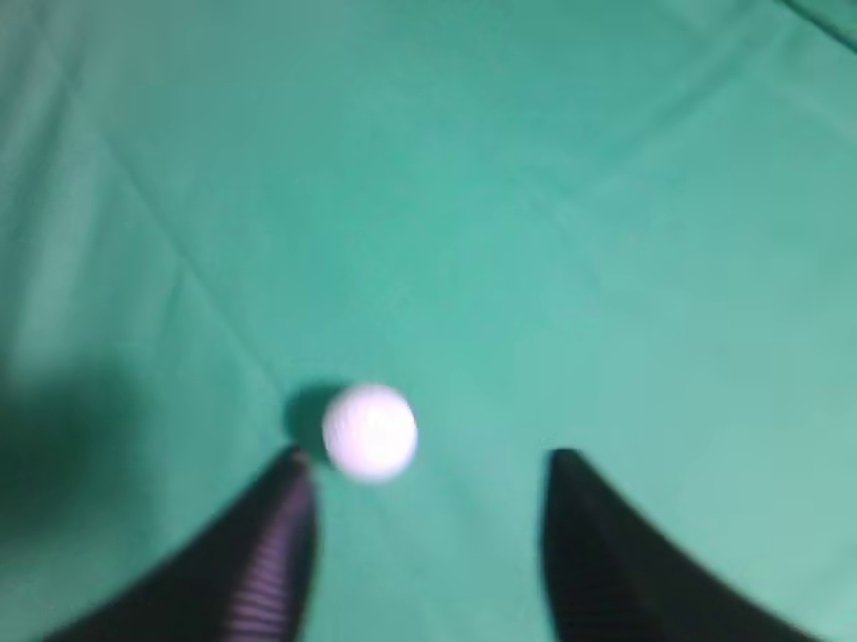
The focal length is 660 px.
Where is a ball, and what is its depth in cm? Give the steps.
Pixel: (370, 424)
Edges: (323, 433), (417, 433)
Span in pixels = 417 − 323 = 94 px
Actual span ≈ 4.3 cm
Distance = focal length × actual span ÷ span in pixels = 660 × 4.3 ÷ 94 = 30.2 cm
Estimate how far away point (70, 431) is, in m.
0.347
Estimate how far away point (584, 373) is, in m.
0.343
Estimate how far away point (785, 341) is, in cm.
34.1
